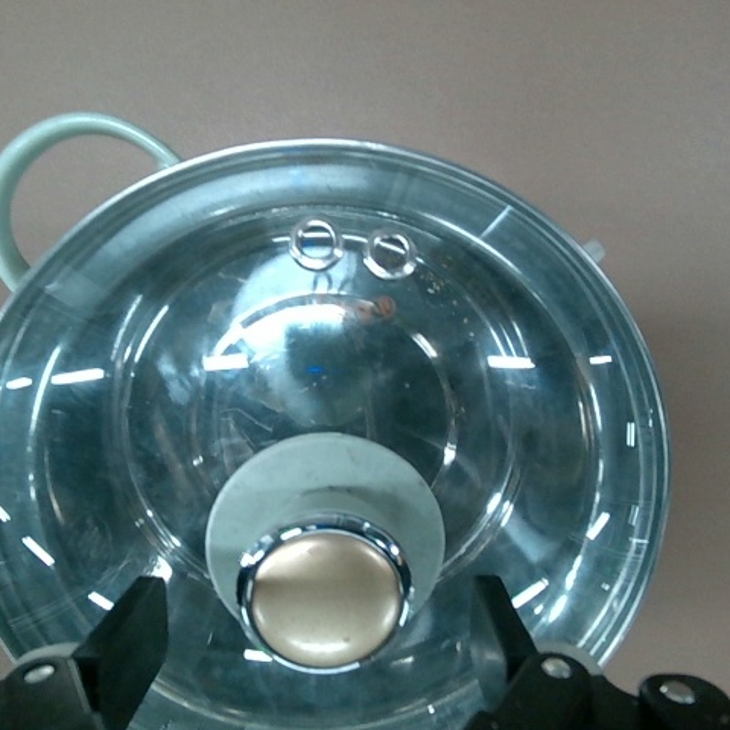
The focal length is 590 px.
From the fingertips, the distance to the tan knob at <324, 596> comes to 1.6 centimetres.
